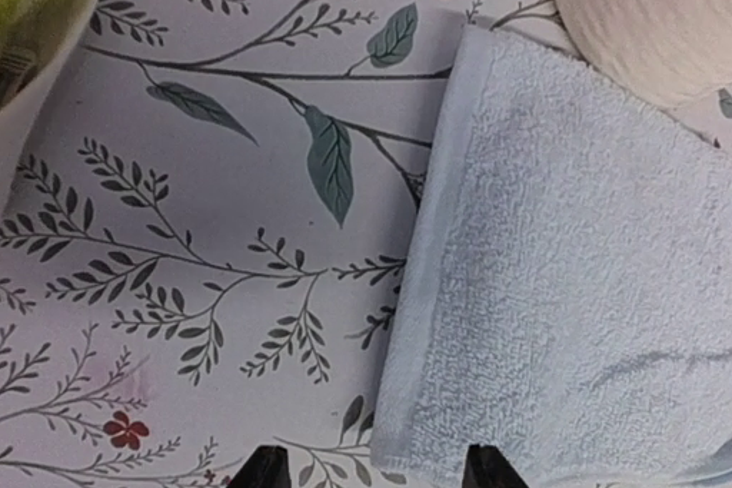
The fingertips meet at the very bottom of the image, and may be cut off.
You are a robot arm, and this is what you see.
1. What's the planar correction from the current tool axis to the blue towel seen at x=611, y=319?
right 9.9 centimeters, down 3.1 centimeters
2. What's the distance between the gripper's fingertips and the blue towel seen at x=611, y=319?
13.6 centimeters
